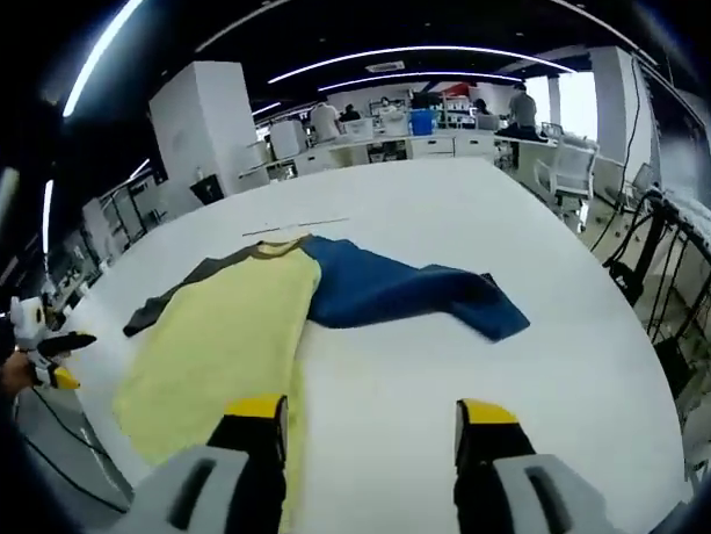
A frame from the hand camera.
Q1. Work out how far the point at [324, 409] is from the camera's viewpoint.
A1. 7.1 inches from the camera.

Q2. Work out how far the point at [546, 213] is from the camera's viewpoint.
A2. 15.5 inches from the camera.

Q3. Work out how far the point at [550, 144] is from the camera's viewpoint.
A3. 63.4 inches from the camera.

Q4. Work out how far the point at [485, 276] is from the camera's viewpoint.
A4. 10.7 inches from the camera.

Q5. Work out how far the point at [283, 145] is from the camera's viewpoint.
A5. 90.0 inches from the camera.

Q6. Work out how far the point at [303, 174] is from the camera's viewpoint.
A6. 93.3 inches from the camera.

